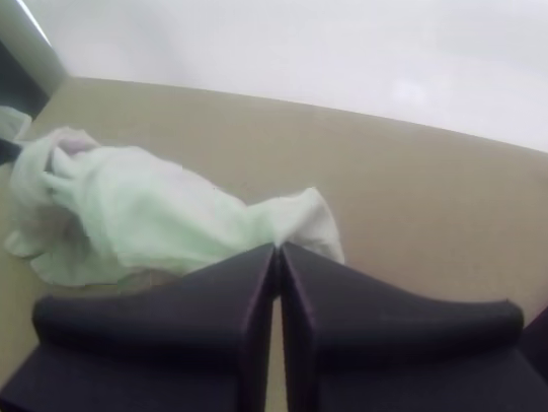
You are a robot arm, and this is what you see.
Query: In this photo, does the spot at pixel [415, 30] lie less than 0.83 m from the point the shot was taken from?
Result: Yes.
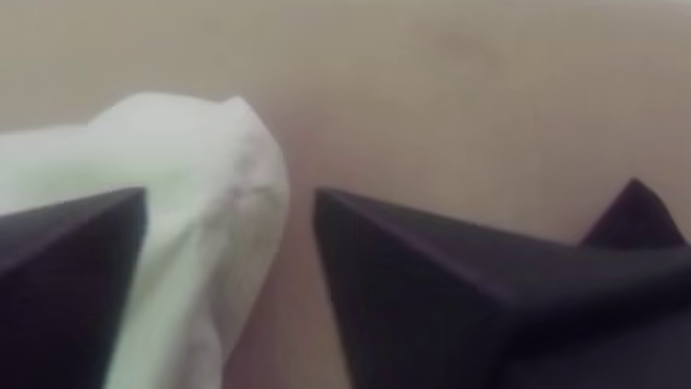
Query: In this photo, does the spot at pixel [591, 49] lie less than 0.09 m from the point the shot was taken from?
Result: No.
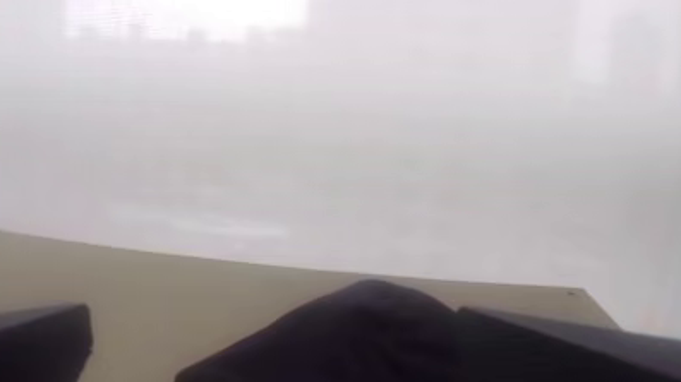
Query: In this photo, does the spot at pixel [138, 379] lie less than 0.8 m from the point the shot was taken from?
Result: Yes.
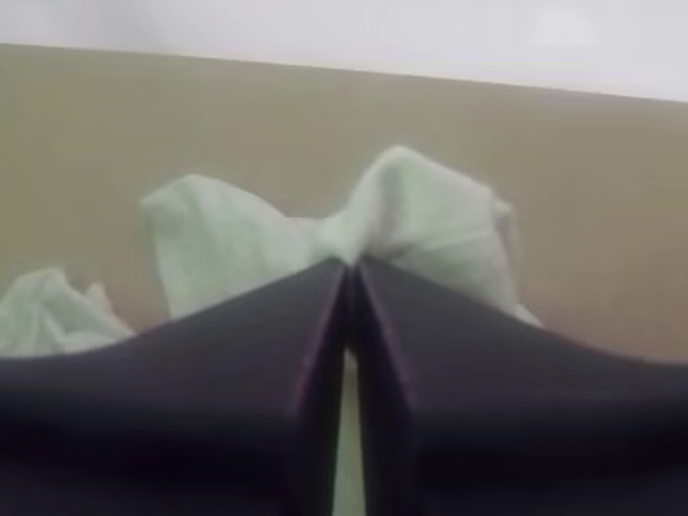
Query: In this photo, does the spot at pixel [247, 105] lie less than 1 m from the point the shot was taken from?
Result: Yes.
